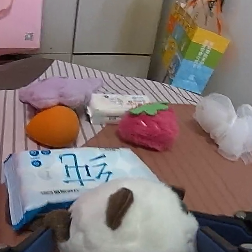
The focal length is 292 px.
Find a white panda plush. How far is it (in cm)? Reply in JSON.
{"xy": [131, 246], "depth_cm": 12.5}
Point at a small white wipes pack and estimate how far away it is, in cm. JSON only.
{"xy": [115, 108], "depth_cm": 33.4}
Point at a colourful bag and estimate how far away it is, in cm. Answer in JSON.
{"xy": [193, 56], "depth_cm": 74.5}
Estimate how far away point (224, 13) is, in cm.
75.3
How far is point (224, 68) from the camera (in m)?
0.786
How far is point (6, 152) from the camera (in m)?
0.266
